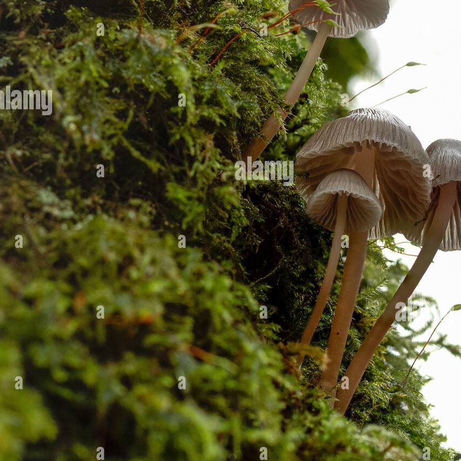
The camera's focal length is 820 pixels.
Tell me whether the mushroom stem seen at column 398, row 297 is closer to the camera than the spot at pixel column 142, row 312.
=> No
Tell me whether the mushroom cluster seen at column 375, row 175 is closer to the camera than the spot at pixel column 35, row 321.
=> No
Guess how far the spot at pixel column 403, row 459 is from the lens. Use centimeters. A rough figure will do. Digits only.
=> 9
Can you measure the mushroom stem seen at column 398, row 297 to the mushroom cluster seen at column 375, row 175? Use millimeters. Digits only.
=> 21
